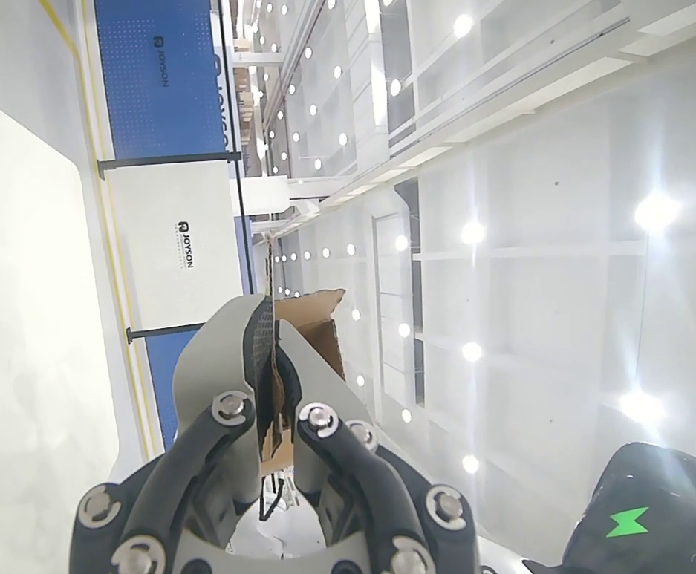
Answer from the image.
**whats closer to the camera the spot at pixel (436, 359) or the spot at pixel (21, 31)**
Looking at the spot at pixel (436, 359) and the spot at pixel (21, 31), what sits nearer the lens is the spot at pixel (21, 31).

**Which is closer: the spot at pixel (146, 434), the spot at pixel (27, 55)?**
Looking at the spot at pixel (146, 434) and the spot at pixel (27, 55), what sits nearer the lens is the spot at pixel (27, 55).

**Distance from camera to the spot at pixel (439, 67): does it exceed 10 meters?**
No.

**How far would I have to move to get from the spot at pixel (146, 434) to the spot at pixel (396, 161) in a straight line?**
The direct distance between the spot at pixel (146, 434) and the spot at pixel (396, 161) works out to 4.72 meters.

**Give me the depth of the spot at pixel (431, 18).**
From the look of it, the spot at pixel (431, 18) is 4.69 meters from the camera.

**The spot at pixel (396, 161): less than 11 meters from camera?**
Yes.

